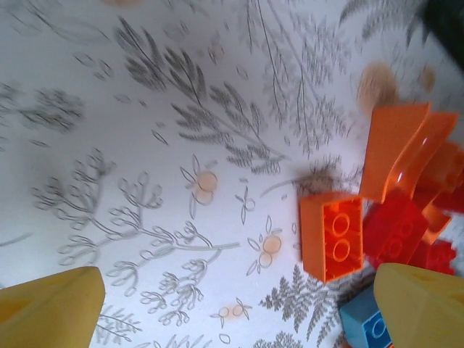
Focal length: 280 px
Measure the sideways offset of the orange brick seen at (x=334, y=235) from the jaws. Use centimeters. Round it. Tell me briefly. Best guess: 6 cm to the right.
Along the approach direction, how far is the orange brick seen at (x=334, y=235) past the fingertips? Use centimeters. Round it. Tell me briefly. The orange brick seen at (x=334, y=235) is 7 cm ahead.
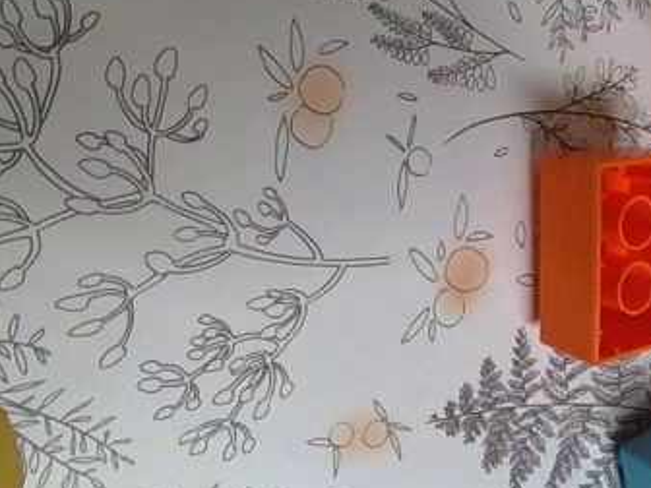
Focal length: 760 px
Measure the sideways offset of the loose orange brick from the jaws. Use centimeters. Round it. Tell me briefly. Best guess: 6 cm to the right.
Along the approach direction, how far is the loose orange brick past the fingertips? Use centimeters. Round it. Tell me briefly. The loose orange brick is 9 cm ahead.
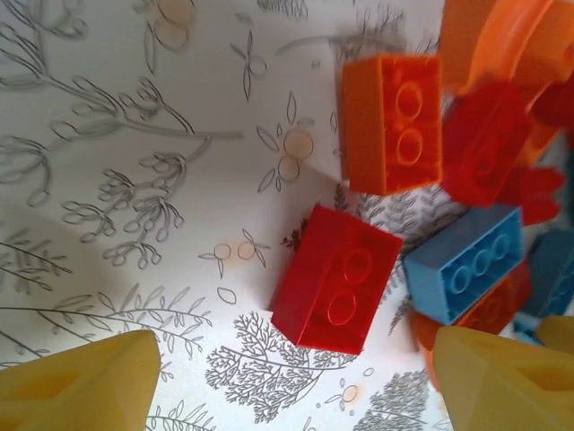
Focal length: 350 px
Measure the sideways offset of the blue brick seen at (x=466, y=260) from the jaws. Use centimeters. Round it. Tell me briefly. Best guess: 8 cm to the right.
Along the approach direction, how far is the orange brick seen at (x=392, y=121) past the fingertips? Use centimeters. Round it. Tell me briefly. The orange brick seen at (x=392, y=121) is 6 cm ahead.
